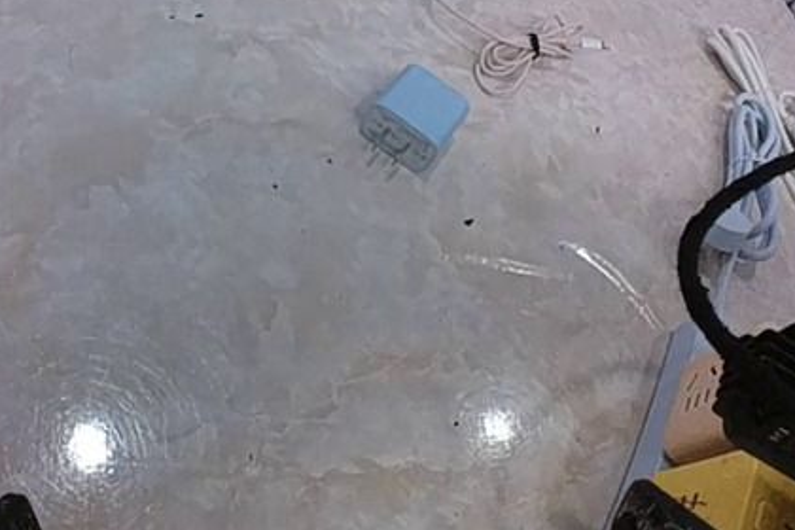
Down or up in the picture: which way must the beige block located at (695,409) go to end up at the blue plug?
up
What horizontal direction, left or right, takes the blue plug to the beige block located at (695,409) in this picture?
right
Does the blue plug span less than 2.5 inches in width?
yes
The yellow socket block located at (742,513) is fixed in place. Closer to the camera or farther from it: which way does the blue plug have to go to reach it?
closer
